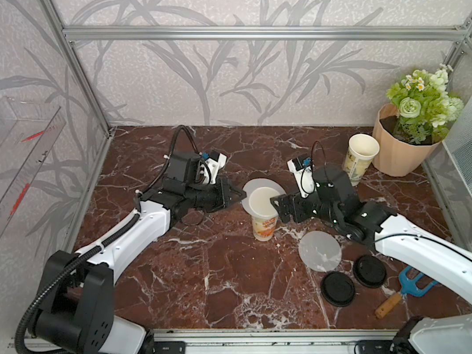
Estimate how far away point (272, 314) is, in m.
0.819
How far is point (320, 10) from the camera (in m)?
0.937
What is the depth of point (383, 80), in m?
1.125
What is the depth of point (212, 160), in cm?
79.0
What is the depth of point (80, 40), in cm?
98.7
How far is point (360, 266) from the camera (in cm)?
87.9
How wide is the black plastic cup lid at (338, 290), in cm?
8.5
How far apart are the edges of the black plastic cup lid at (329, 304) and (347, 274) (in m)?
0.093
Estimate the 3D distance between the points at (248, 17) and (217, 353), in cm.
89.5
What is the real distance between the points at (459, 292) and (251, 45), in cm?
82.5
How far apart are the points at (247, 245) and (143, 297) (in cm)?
30.7
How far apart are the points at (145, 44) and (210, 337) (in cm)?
85.0
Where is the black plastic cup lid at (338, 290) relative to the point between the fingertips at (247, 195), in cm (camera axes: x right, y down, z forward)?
23.5, 24.5, 0.9
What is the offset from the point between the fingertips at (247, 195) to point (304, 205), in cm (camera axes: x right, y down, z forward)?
12.7, 0.7, -10.9
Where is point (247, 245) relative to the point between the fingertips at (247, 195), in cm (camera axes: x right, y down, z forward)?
0.1, 15.6, 11.1
